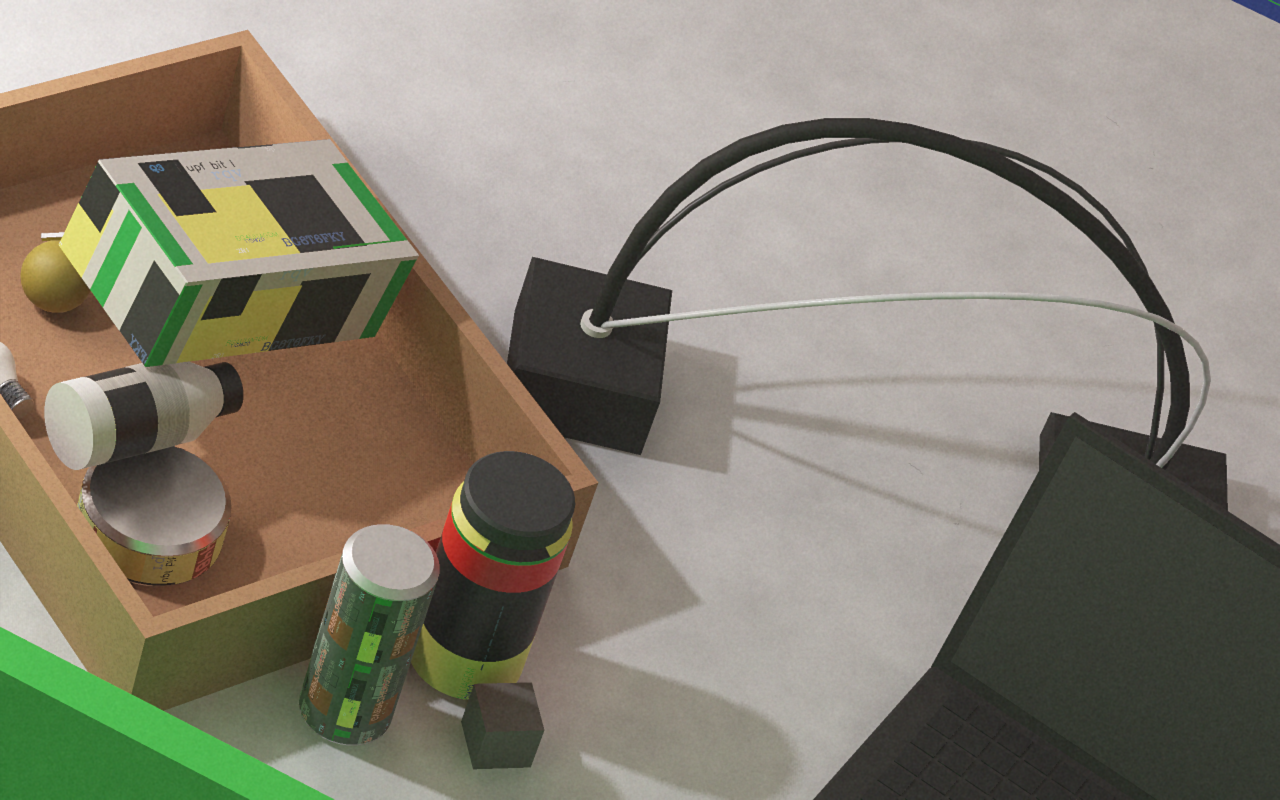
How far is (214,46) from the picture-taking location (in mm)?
2560

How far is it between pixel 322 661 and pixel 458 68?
1.881ft

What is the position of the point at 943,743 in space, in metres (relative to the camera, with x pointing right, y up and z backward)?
(0.175, -0.198, -2.402)

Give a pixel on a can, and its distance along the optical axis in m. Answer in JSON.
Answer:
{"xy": [368, 634], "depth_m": 2.237}

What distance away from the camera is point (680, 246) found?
2.652m

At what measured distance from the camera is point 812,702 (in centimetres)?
241.6

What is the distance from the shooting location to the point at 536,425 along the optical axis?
7.897 ft

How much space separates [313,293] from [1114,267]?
61.4 cm

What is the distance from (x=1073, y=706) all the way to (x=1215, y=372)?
1.207 ft

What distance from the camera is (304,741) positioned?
2.304m

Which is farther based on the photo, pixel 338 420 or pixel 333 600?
pixel 338 420

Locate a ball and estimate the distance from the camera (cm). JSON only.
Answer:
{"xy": [52, 279], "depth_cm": 244.3}

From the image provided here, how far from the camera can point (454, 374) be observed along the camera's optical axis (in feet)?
8.086

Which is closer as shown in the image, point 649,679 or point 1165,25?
point 649,679

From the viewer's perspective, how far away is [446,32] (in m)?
2.737

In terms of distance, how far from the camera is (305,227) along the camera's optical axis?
2.390m

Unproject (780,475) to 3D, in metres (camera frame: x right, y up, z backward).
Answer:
(0.085, -0.046, -2.535)

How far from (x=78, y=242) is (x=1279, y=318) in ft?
2.726

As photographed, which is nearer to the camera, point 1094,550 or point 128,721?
point 128,721
